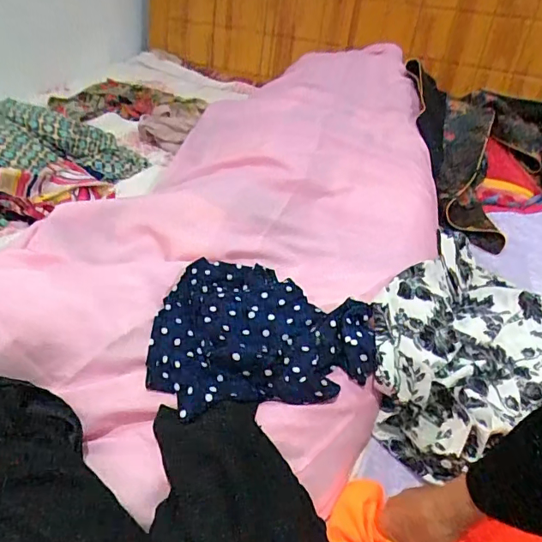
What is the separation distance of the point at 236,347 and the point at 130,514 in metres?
0.22

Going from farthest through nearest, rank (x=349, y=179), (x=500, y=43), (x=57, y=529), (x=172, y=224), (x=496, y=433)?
1. (x=500, y=43)
2. (x=349, y=179)
3. (x=172, y=224)
4. (x=496, y=433)
5. (x=57, y=529)

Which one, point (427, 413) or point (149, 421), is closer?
point (149, 421)

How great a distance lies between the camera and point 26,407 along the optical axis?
0.48 metres

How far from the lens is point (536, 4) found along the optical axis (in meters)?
1.17

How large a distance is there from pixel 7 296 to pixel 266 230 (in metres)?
0.39

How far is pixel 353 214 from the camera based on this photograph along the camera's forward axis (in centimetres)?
88.1

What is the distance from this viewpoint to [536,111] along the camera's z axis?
46.26 inches

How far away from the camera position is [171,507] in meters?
0.46

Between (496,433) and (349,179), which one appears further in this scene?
(349,179)

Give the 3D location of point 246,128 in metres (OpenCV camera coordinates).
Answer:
(-0.056, -0.326, 1.100)

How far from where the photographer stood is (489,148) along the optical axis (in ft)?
3.54

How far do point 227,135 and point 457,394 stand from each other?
2.461ft

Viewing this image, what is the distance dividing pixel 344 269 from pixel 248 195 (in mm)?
207

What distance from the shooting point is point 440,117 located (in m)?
1.12

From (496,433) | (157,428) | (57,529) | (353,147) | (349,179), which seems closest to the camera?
(57,529)

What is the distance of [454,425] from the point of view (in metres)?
0.58

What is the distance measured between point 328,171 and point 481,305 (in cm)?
36.5

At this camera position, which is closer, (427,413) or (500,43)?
(427,413)

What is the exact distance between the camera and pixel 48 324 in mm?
576

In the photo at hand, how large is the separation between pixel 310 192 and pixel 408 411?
42.3 cm

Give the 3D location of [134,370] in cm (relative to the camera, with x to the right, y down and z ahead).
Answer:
(-16.2, 11.7, 56.9)

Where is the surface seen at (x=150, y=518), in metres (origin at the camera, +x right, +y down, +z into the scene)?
(-0.113, 0.231, 0.450)
